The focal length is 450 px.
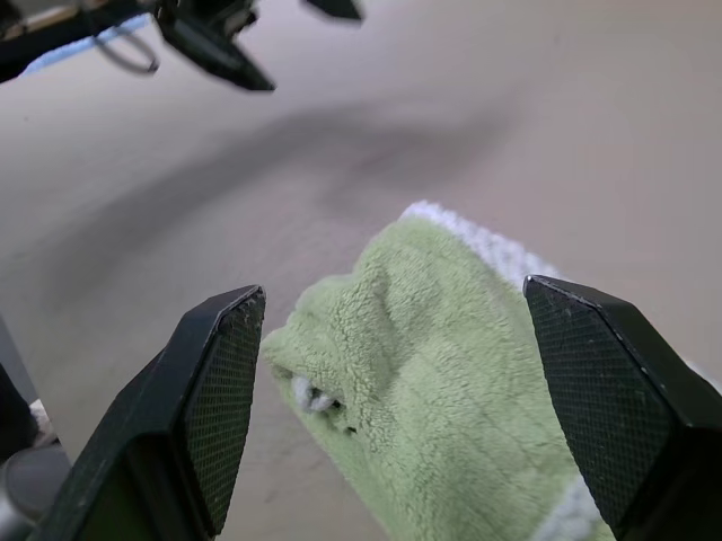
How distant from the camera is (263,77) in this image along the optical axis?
0.234 m

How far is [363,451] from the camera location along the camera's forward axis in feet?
0.514

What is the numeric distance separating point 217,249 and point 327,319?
130 millimetres

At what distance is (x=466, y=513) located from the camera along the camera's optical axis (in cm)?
13.0

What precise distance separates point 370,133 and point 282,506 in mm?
257

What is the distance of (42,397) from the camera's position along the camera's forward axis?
0.736ft

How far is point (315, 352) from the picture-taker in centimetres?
16.9

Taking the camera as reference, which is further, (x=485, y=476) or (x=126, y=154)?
(x=126, y=154)

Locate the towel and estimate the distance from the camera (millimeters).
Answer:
(451, 383), 151 millimeters

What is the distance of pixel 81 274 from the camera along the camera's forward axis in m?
0.283

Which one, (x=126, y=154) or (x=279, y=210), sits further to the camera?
(x=126, y=154)

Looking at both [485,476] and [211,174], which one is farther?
[211,174]

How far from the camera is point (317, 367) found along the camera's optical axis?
16.5 cm

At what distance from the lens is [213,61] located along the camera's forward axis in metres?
0.234

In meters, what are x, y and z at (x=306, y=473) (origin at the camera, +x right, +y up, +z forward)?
(-0.019, -0.077, 0.167)

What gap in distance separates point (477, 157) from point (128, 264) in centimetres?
23.4

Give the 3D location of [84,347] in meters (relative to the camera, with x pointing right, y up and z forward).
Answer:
(-0.147, -0.043, 0.241)

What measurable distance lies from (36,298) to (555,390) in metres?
0.304
